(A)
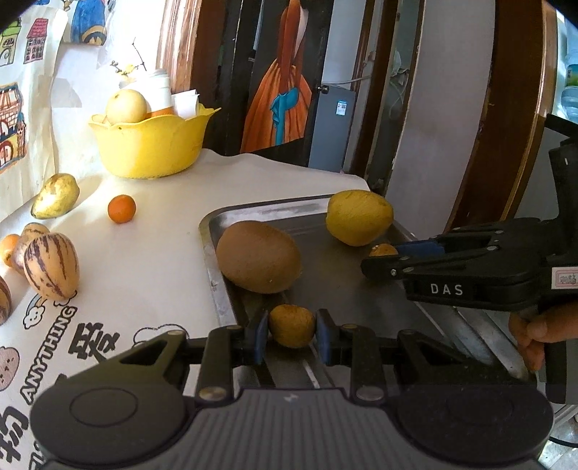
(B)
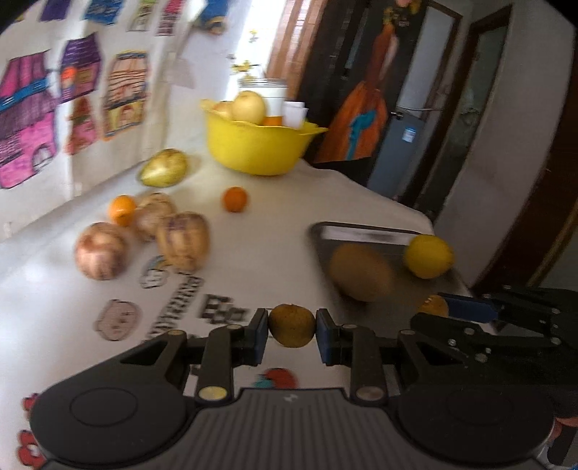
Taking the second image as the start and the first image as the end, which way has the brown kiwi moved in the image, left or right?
left
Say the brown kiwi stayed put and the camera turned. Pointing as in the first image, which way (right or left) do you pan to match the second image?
left
